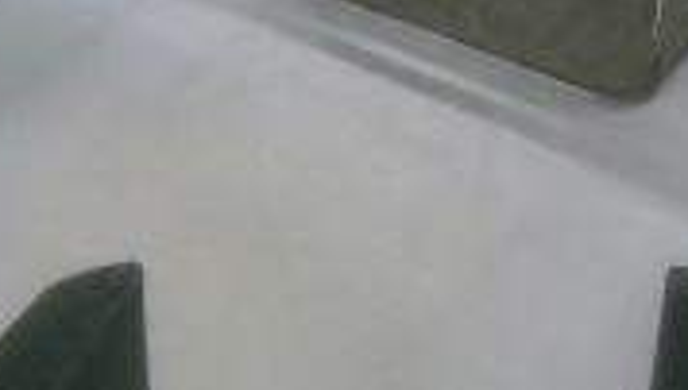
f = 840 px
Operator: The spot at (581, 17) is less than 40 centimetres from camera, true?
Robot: Yes.
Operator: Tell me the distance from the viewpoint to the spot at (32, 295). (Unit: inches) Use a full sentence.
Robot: The spot at (32, 295) is at a depth of 9.8 inches.
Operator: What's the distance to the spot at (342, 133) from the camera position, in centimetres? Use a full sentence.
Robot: Seen from the camera, the spot at (342, 133) lies at a depth of 27.1 centimetres.
